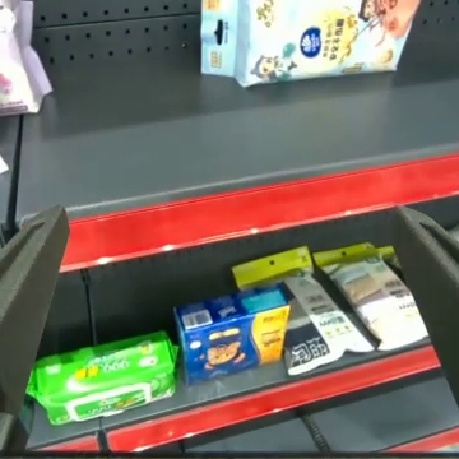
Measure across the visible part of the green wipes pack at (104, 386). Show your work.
Physical size ~ 10.5 cm
Opposite edges: (96, 347), (111, 415)
Apparent size = sqrt((111 - 96)**2 + (415 - 347)**2) = 70 px
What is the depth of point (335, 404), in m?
1.014
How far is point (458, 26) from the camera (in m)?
0.638
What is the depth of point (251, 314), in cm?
58.3
